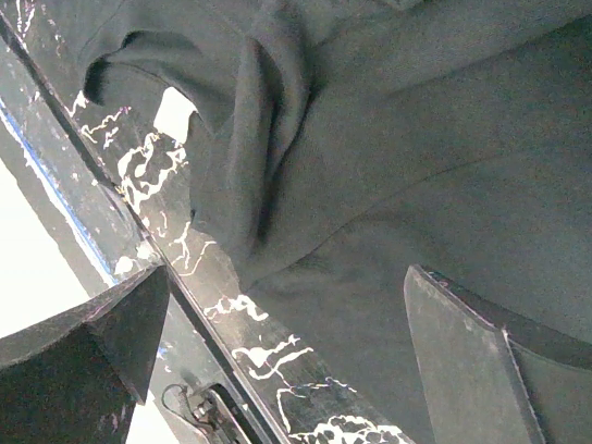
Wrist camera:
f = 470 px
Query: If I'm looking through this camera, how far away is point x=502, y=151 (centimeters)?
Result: 19.8 cm
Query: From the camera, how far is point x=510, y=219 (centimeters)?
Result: 20.7 cm
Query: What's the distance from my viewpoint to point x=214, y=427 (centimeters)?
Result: 40.9 cm
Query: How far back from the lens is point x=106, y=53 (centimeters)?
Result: 31.3 cm
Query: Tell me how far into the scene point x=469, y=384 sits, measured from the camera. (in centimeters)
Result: 9.7 cm
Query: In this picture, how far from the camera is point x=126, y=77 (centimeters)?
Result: 32.4 cm
